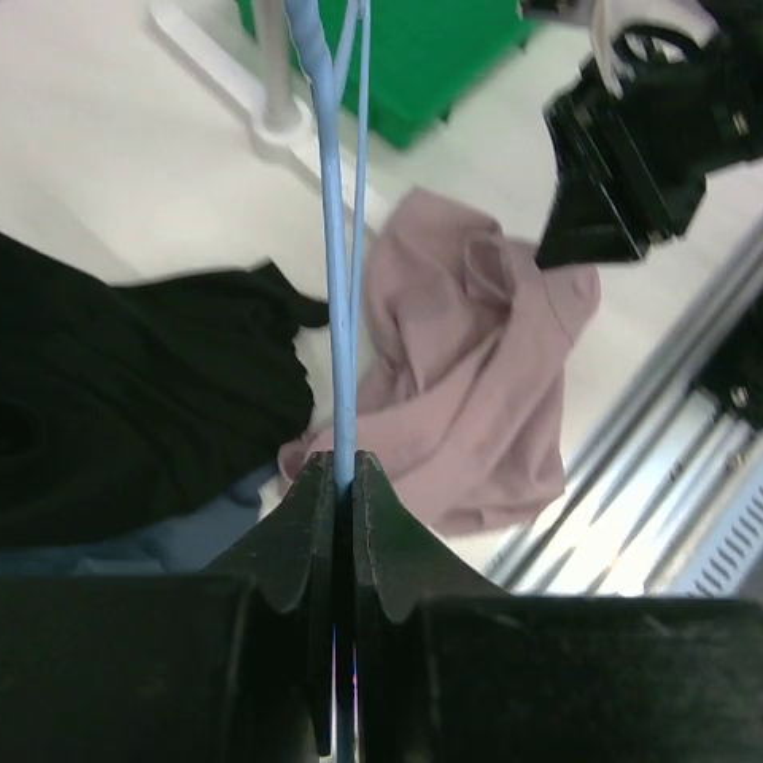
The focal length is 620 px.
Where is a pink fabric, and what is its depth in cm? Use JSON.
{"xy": [476, 329], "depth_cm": 48.2}
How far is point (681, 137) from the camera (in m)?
0.298
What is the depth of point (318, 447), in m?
0.449
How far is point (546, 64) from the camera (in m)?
0.622
